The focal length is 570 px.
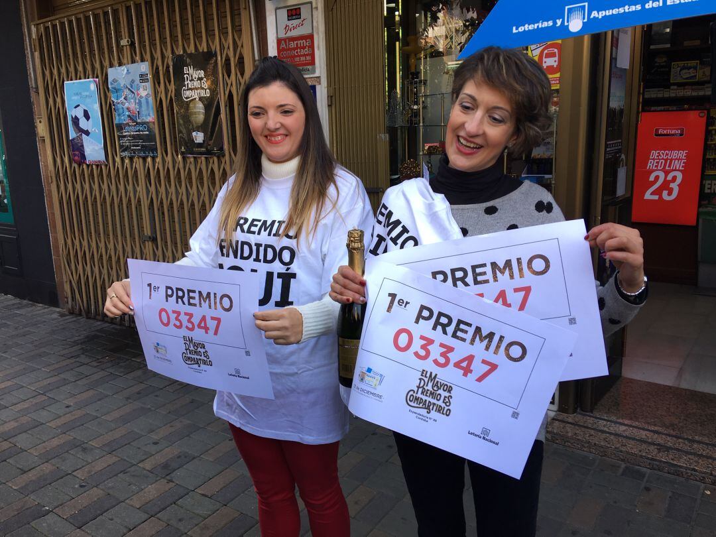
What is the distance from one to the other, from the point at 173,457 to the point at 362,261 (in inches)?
95.9

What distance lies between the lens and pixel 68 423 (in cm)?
389

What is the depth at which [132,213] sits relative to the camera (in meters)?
5.56

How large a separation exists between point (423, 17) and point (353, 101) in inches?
29.7

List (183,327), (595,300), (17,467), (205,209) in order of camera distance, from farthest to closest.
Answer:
(205,209) → (17,467) → (183,327) → (595,300)

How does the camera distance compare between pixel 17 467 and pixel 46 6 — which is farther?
pixel 46 6

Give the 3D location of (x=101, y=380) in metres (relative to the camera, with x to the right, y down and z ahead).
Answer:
(-2.08, 0.91, 4.59)

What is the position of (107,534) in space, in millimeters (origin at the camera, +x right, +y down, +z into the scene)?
(-1223, 1301, 2764)

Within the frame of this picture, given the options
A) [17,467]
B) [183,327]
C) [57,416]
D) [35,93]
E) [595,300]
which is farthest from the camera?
[35,93]

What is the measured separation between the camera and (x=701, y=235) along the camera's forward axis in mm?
5957

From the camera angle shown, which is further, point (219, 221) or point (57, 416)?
point (57, 416)

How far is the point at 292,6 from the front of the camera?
413 centimetres

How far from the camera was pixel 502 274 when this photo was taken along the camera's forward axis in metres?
1.45

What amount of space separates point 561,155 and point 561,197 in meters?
0.23

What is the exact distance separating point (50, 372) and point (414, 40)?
397 cm

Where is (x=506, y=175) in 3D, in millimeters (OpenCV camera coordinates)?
(440, -275, 1670)

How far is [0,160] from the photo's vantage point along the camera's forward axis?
22.3 feet

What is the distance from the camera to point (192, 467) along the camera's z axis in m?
3.31

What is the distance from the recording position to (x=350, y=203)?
6.22 feet

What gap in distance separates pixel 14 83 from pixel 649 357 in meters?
6.88

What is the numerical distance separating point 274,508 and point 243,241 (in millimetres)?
997

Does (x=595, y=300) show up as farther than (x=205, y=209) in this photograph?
No

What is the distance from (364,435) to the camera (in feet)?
11.9
